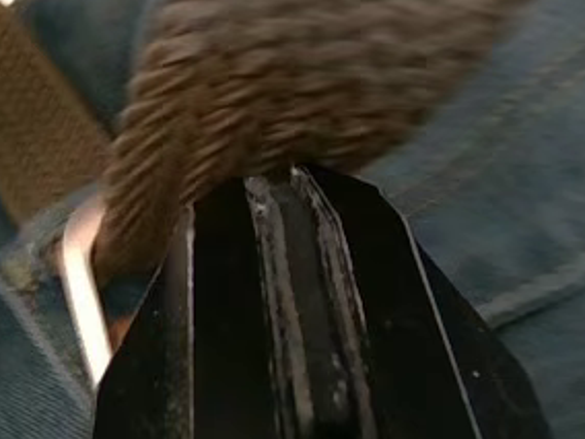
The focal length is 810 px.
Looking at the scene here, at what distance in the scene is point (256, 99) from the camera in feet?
0.252

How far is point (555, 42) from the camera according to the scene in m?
0.197

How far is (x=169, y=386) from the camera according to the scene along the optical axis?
0.062 m

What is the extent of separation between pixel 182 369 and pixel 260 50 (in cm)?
2.8

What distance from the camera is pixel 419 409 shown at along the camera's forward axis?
0.199ft

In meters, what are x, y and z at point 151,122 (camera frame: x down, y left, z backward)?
(-0.010, 0.015, -0.082)

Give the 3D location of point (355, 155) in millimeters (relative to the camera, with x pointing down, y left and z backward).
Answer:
(-7, -6, -85)

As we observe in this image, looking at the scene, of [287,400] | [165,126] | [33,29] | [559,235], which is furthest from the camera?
[33,29]

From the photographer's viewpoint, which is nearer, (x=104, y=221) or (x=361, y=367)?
(x=361, y=367)

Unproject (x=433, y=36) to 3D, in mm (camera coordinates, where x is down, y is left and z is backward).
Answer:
(-16, -12, -69)

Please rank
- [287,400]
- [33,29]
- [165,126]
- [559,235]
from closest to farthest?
[287,400]
[165,126]
[559,235]
[33,29]

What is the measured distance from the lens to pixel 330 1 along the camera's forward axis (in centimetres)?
6.6

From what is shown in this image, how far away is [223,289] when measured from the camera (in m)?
0.067

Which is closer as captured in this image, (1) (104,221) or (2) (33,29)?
(1) (104,221)

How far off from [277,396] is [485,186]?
13.3cm

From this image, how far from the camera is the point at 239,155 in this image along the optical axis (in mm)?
85

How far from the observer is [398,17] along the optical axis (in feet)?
0.224

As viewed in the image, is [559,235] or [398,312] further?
[559,235]

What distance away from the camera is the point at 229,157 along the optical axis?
0.280ft

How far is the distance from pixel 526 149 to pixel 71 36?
0.135m

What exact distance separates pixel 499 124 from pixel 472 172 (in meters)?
0.014
